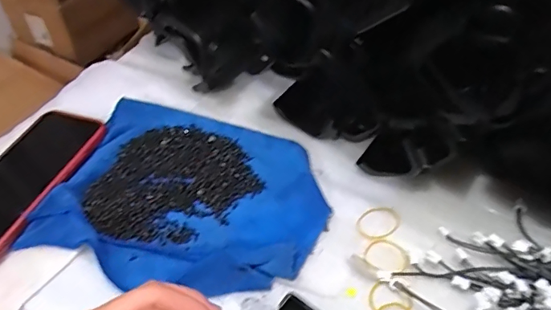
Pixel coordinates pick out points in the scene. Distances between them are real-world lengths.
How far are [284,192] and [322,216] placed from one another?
3.7 cm

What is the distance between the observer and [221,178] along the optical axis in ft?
1.314

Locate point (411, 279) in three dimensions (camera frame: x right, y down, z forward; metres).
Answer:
(0.095, 0.087, 0.334)

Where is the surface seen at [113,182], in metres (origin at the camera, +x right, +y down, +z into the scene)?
(-0.139, 0.024, 0.408)

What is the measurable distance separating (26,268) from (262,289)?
0.188 meters

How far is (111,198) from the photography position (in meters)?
0.393

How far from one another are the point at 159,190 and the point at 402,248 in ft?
0.660

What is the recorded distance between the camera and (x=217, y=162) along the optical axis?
411 mm

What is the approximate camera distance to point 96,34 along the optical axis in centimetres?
154.8

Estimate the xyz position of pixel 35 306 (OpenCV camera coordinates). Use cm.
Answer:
(-17.8, 11.2, 35.3)

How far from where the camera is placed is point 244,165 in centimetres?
41.2

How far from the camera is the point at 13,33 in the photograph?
1659 millimetres

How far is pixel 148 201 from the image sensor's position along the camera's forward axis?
39.2 centimetres

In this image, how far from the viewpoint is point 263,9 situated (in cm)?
36.5

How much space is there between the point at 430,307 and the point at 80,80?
40.2cm

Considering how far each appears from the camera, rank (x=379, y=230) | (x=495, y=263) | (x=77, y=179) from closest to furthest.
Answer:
(x=495, y=263) → (x=379, y=230) → (x=77, y=179)

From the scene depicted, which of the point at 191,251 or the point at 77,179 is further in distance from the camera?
the point at 77,179

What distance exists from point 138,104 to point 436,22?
305 mm

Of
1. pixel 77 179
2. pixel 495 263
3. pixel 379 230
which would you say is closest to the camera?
pixel 495 263

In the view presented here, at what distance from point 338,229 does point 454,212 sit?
0.092 metres

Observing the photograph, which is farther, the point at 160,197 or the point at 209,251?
the point at 160,197

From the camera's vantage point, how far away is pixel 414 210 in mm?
372

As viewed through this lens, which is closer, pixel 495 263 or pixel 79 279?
pixel 495 263
